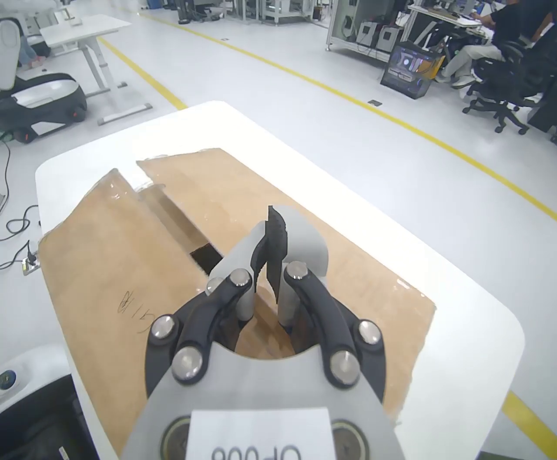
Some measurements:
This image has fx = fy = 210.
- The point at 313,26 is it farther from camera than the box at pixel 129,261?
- Yes
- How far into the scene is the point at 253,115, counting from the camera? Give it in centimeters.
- 185.2 cm
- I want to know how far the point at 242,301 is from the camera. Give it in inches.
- 3.2 in
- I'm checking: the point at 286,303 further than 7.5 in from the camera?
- No
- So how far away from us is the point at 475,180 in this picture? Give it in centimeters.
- 142.7 cm
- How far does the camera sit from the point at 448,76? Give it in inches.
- 94.3 in
